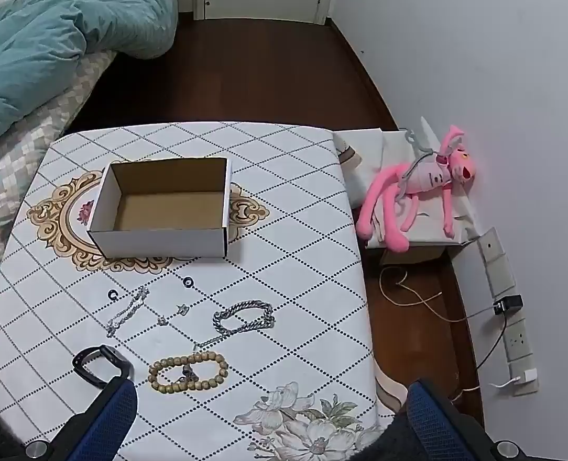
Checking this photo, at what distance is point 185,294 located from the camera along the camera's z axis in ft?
1.311

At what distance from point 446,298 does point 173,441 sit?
915 mm

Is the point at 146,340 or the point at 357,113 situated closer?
the point at 146,340

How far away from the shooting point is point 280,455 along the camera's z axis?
0.993 ft

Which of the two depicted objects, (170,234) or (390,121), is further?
(390,121)

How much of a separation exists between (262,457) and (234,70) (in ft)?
5.512

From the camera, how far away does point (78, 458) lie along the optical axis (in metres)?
0.054

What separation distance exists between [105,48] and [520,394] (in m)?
1.523

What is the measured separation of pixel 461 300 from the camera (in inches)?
34.25

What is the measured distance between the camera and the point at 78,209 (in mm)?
451

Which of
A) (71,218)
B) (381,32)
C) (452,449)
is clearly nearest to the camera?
(452,449)

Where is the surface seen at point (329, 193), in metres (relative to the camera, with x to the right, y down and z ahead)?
(0.075, -0.062, 0.525)

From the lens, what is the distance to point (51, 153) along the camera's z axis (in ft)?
1.695

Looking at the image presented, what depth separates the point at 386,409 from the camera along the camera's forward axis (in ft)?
1.202

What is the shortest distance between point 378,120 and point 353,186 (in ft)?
2.445

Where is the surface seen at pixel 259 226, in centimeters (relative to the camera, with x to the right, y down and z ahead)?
(-3.5, -0.6, 47.2)

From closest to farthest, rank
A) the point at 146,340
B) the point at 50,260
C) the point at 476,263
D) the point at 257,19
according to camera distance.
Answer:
the point at 146,340 < the point at 50,260 < the point at 476,263 < the point at 257,19

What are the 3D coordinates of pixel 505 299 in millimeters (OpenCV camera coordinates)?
(522, 136, 616)

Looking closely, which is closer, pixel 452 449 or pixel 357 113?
pixel 452 449

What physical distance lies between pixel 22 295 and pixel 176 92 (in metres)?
1.276

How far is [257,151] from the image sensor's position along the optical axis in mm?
558

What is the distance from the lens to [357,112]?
4.786ft

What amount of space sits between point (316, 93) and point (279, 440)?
1510mm
